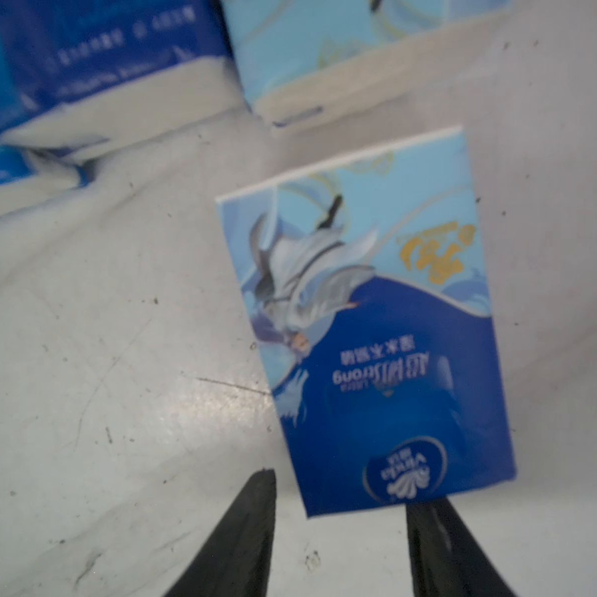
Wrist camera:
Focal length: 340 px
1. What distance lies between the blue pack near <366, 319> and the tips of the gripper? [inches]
2.2
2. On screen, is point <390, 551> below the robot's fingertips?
yes
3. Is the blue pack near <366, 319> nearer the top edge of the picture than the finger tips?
yes
